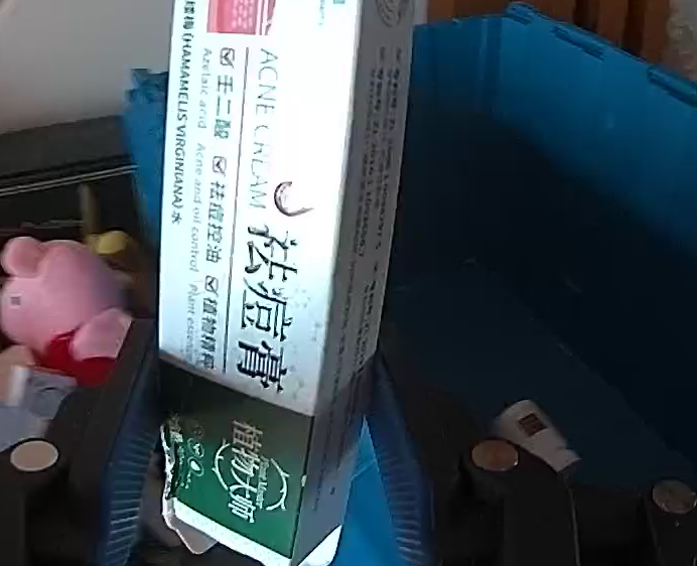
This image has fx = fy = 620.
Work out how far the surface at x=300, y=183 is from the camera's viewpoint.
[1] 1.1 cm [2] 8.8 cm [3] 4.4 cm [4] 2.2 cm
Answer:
[2]
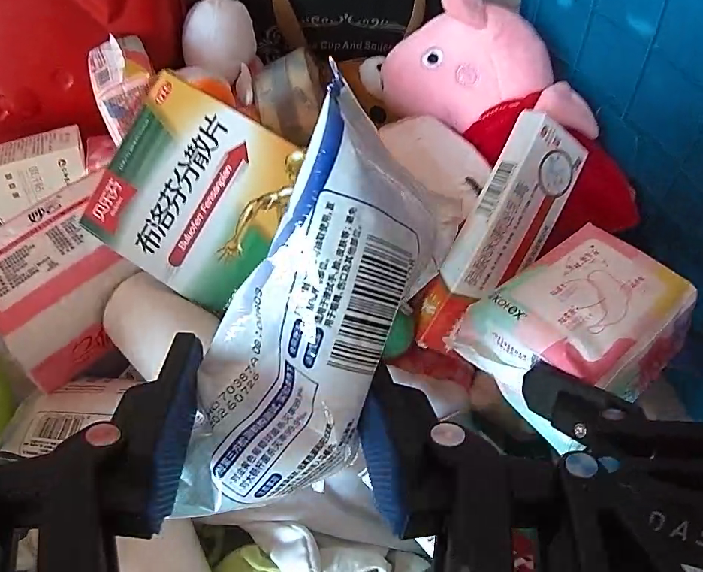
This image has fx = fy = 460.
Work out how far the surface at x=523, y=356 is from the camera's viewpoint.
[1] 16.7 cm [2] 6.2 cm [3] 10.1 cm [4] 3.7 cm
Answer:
[1]
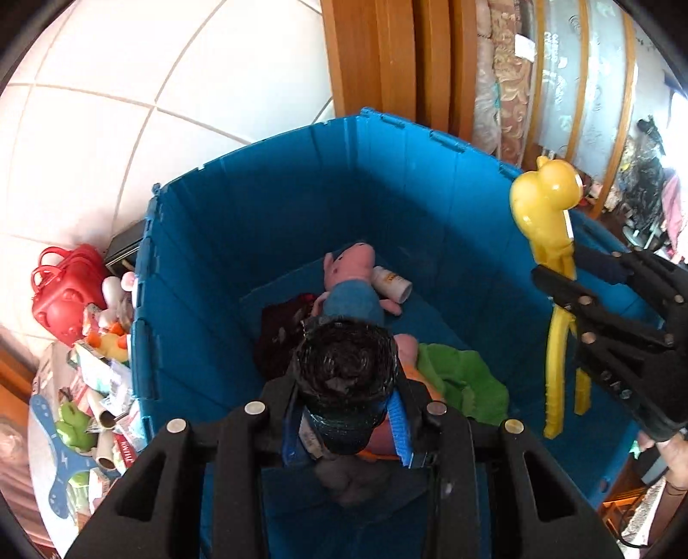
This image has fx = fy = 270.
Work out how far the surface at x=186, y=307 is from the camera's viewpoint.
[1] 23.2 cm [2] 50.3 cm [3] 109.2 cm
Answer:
[1]
